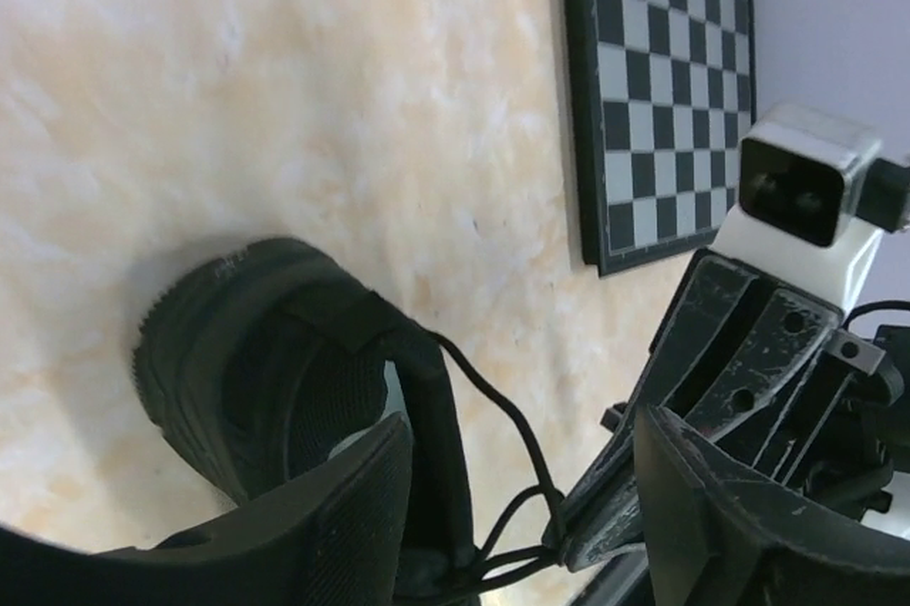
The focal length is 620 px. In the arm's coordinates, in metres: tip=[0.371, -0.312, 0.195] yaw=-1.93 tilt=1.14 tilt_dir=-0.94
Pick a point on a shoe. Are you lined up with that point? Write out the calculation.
Shoe: pixel (283, 359)
Spot straight below the gripper: (220, 383)
Error right in the picture ~ -0.018 m, ignoring height (the point only appears right of the landing spot because of the viewpoint)
Error up in the picture ~ 0.014 m
Picture right, in the arm's axes = (cos(yaw), sin(yaw)) = (cos(-1.93), sin(-1.93)) = (-0.352, -0.936)
Picture up, in the arm's axes = (-sin(yaw), cos(yaw)) = (0.936, -0.352)
Move = error right * picture right + error up * picture up = -0.018 * (-0.352, -0.936) + 0.014 * (0.936, -0.352) = (0.019, 0.012) m
Target = tip + move = (0.371, -0.312) + (0.019, 0.012) = (0.390, -0.300) m
Distance to move = sqrt(0.019**2 + 0.012**2) = 0.022 m
Lined up (within 0.02 m)? 0.022 >= 0.02, so no
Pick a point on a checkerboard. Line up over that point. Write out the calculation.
Checkerboard: pixel (660, 60)
Spot straight below the gripper: (220, 383)
Error right in the picture ~ 0.322 m
Error up in the picture ~ 0.237 m
Picture right, in the arm's axes = (cos(yaw), sin(yaw)) = (cos(-1.93), sin(-1.93)) = (-0.352, -0.936)
Picture up, in the arm's axes = (-sin(yaw), cos(yaw)) = (0.936, -0.352)
Move = error right * picture right + error up * picture up = 0.322 * (-0.352, -0.936) + 0.237 * (0.936, -0.352) = (0.108, -0.385) m
Target = tip + move = (0.371, -0.312) + (0.108, -0.385) = (0.479, -0.697) m
Distance to move = sqrt(0.108**2 + (-0.385)**2) = 0.400 m
Lined up already (within 0.02 m)? 0.400 >= 0.02, so no
